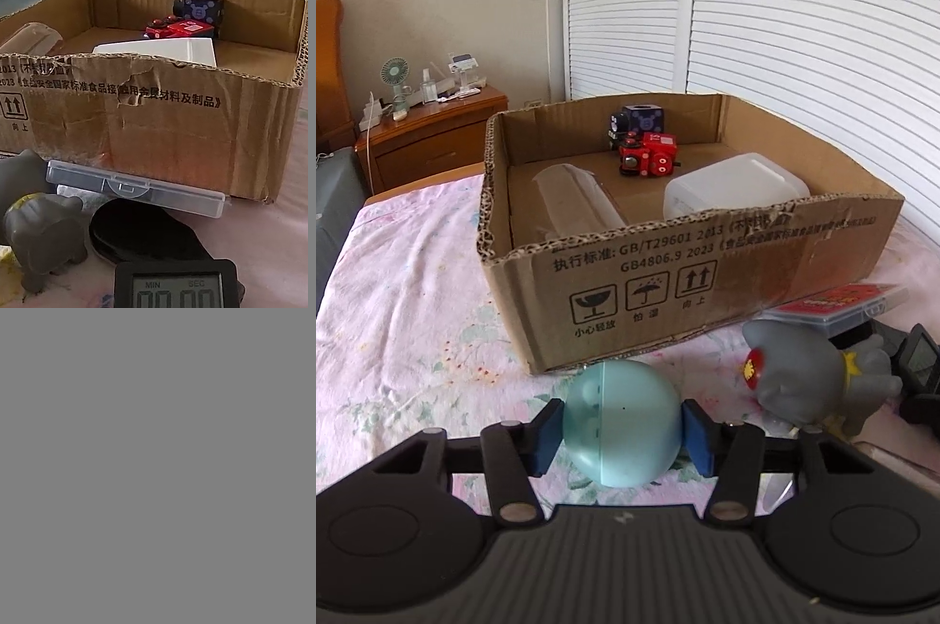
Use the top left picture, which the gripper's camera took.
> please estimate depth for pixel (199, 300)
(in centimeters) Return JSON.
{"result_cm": 11.0}
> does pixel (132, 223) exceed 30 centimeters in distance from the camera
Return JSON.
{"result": false}
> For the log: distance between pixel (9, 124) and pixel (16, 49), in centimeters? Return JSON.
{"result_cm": 7.4}
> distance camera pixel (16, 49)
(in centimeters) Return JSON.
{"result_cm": 27.8}
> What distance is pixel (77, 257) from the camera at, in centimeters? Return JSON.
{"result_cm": 18.1}
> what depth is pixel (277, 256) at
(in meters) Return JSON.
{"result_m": 0.184}
